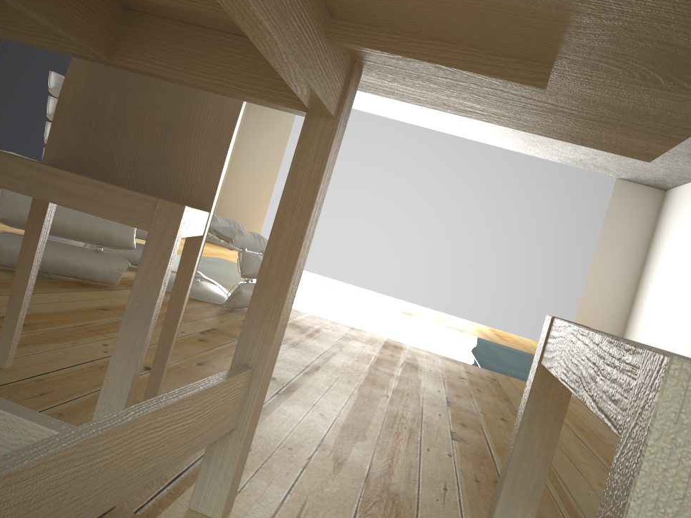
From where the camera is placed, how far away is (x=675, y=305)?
23.2 feet

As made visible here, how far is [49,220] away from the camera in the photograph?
1307mm

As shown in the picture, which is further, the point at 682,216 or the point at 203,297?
the point at 682,216

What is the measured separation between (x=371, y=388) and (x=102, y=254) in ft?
4.17

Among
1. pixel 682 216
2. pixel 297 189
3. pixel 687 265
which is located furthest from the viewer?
pixel 682 216

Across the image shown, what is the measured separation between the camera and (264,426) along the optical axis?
4.78ft

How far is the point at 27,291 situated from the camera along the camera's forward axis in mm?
1312

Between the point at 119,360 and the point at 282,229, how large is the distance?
11.8 inches

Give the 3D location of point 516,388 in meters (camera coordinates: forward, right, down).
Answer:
(3.37, 0.91, 0.69)

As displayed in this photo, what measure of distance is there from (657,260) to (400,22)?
8280 millimetres

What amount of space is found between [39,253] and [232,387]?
680 millimetres

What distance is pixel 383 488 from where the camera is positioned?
1293 millimetres

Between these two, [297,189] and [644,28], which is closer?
[644,28]

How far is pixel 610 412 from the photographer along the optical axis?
1.19ft

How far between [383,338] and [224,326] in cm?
141

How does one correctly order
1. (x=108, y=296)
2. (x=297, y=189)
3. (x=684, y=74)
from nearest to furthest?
(x=684, y=74) → (x=297, y=189) → (x=108, y=296)

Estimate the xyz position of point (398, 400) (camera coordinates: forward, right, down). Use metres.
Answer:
(2.18, 0.18, 0.49)

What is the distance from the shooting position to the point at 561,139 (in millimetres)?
1035

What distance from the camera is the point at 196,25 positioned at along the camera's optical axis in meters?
1.00

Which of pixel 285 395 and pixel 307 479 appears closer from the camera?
pixel 307 479

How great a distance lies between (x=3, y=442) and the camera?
0.52 meters

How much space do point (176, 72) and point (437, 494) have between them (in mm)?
992

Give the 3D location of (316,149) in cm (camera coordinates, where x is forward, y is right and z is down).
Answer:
(95, -4, -17)
